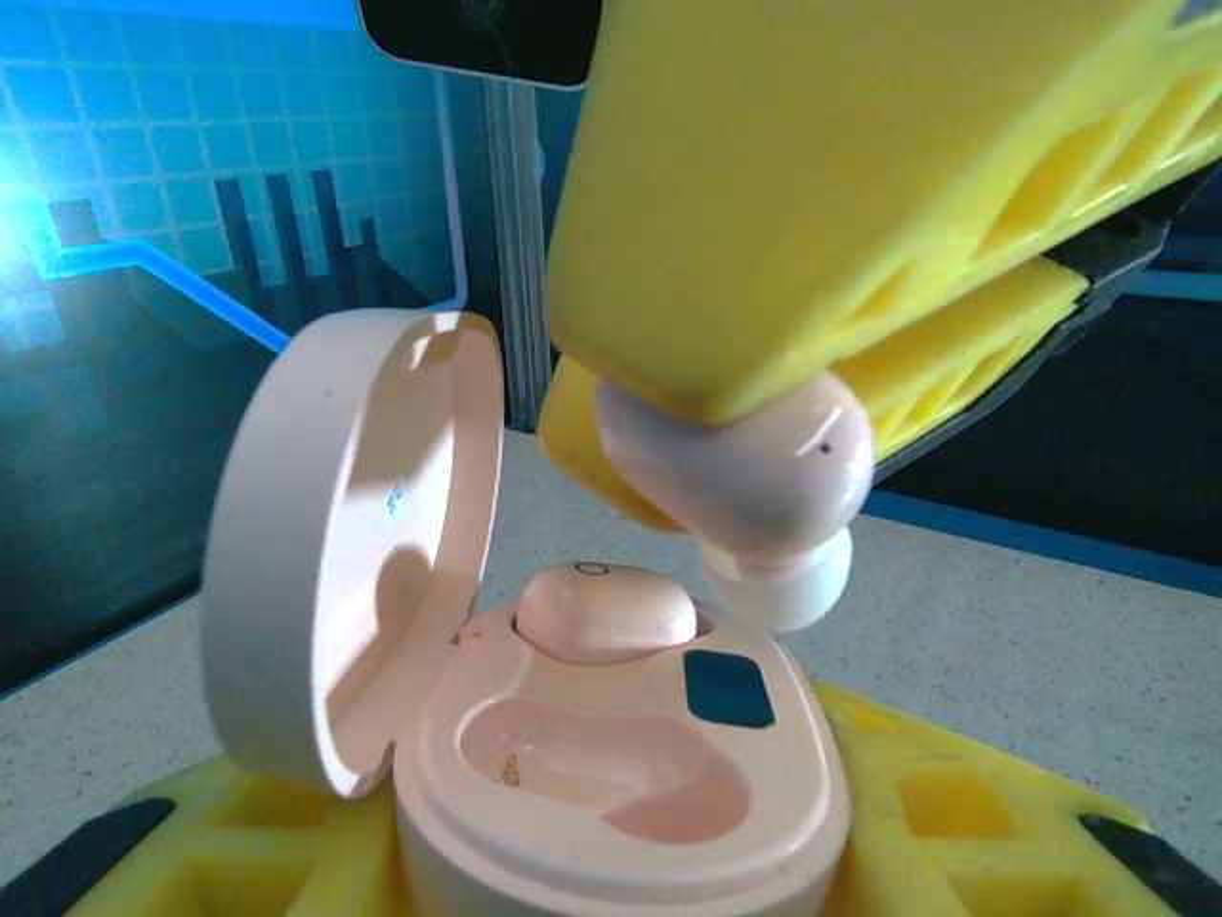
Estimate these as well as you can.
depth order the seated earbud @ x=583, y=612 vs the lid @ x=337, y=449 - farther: the seated earbud
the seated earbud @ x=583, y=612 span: 2.1 cm
